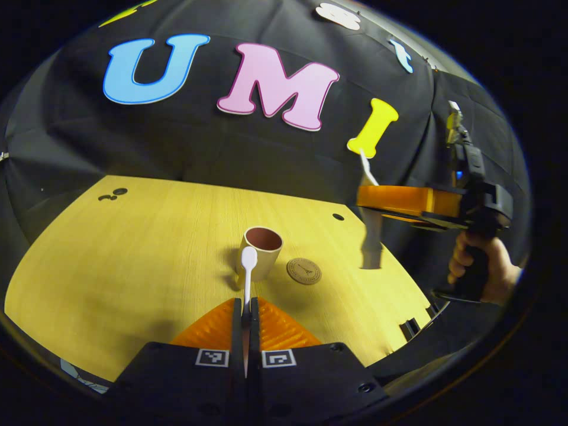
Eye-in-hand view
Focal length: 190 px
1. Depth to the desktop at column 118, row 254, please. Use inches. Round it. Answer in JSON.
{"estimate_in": 11}
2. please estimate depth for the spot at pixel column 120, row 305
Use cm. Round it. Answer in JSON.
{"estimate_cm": 19}
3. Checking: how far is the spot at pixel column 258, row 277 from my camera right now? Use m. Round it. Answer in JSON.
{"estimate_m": 0.35}
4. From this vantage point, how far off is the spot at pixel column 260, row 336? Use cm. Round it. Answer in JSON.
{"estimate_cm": 8}
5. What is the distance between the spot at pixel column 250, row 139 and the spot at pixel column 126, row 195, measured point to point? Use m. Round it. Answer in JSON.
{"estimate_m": 0.46}
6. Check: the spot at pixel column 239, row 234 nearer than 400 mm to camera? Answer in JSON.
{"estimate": false}
